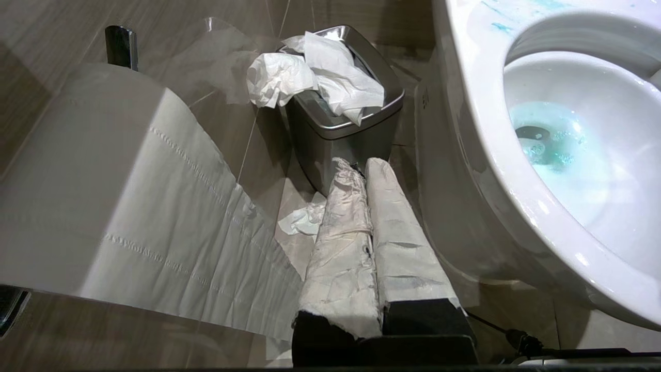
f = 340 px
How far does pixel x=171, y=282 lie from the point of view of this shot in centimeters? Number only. 17.7
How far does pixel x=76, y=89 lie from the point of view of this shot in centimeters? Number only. 14.2
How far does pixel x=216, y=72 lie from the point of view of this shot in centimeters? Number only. 40.4
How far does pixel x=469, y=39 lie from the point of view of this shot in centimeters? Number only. 44.0
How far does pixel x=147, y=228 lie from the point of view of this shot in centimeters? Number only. 15.2
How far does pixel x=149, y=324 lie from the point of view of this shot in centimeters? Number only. 30.6
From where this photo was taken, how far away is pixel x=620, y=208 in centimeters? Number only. 46.5
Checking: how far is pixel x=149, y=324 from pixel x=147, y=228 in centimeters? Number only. 20.2
